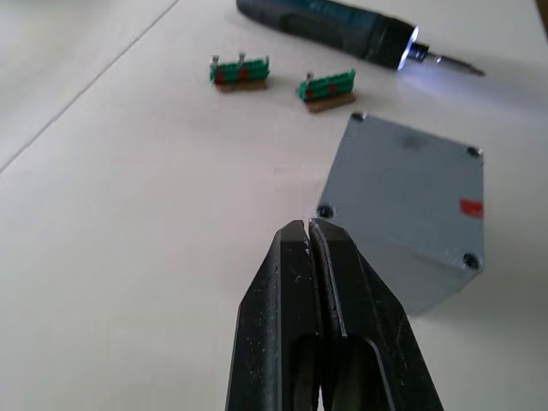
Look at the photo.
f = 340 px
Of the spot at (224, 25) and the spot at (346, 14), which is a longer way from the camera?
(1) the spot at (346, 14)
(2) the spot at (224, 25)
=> 2
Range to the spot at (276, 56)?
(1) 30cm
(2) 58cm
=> 1
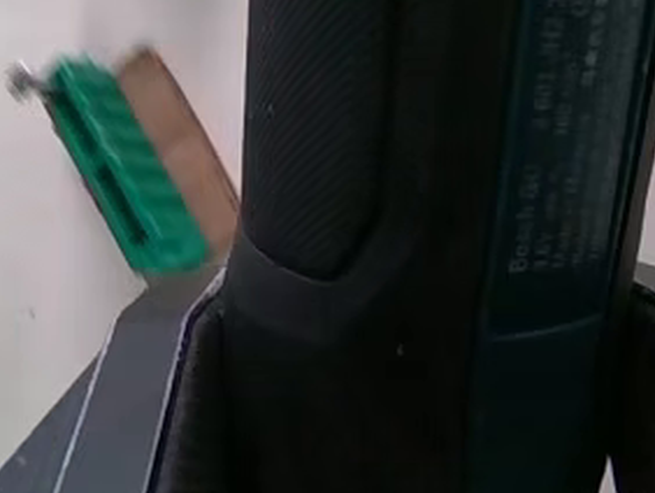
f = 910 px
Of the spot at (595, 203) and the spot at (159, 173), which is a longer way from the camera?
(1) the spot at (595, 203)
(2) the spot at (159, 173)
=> 2
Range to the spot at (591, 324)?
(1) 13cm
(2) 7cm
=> 2
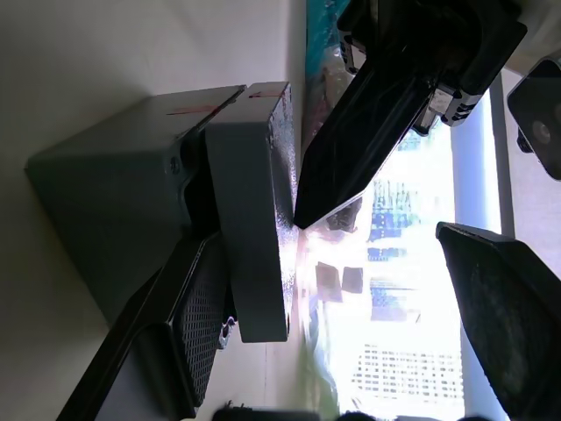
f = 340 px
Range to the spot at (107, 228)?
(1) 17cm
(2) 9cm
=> 2
